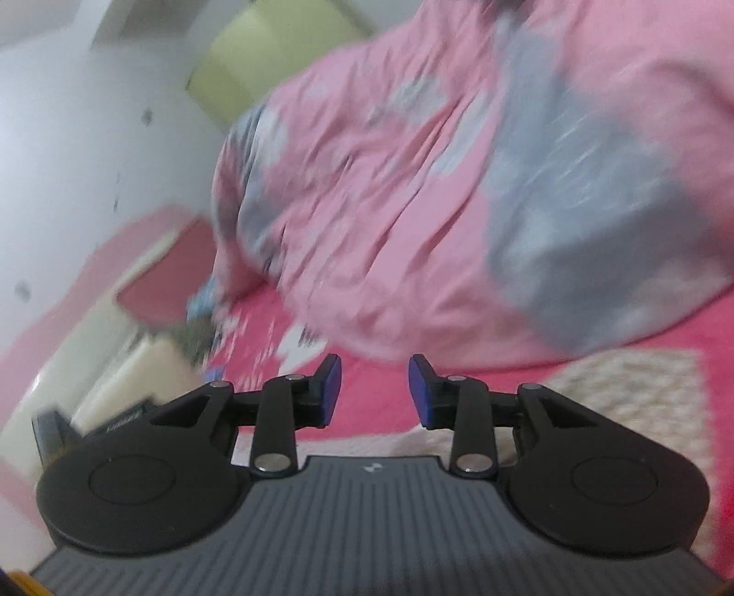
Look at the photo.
(1) How far is the point at 647,251 away from the bed seen at 482,193?
Solution: About 17.5 centimeters.
(2) How far is the point at 357,210 away from the point at 253,73?
Solution: About 190.7 centimeters.
(3) How far is the point at 200,427 away from the point at 146,58?
Solution: About 215.2 centimeters.
(4) How far is the point at 438,334 away from the point at 633,412?
Solution: About 18.5 centimeters.
(5) distance from camera to the bed seen at 482,193?
Solution: About 32.2 centimeters.
(6) how much behind the point at 438,334 is the point at 146,58
Solution: About 97.0 centimeters.
(7) Along the optical axis, what's the offset from the point at 647,251 to the point at 357,210?
Solution: About 28.6 centimeters.
(8) In terms of distance to the camera, which is greater: the point at 633,412 or the point at 253,73?
Solution: The point at 253,73.
